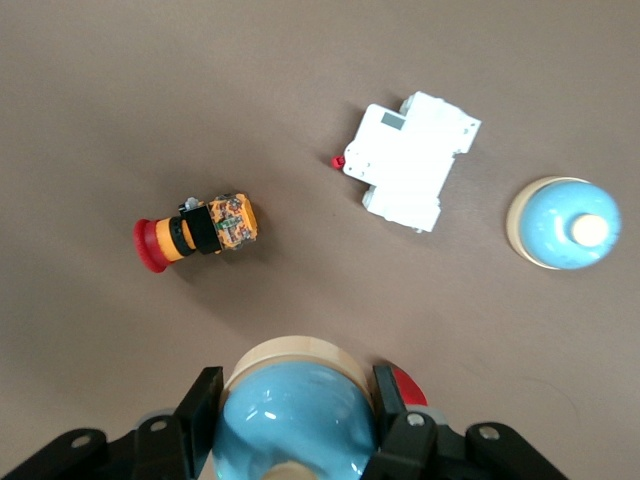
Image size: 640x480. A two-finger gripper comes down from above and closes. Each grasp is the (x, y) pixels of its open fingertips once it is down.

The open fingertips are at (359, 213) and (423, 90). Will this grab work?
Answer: Yes

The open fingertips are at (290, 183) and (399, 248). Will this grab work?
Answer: No

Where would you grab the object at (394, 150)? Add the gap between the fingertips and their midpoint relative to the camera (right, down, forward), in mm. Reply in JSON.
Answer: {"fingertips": [[337, 129], [450, 193]], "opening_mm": 88, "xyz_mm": [49, -53, 260]}

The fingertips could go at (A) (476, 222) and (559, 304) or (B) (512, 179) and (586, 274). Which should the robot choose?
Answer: B

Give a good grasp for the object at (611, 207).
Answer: [[534, 279], [578, 164]]

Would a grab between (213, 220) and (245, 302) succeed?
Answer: No

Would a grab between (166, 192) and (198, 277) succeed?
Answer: Yes

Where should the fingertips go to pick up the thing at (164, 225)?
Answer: [[188, 182], [217, 263]]

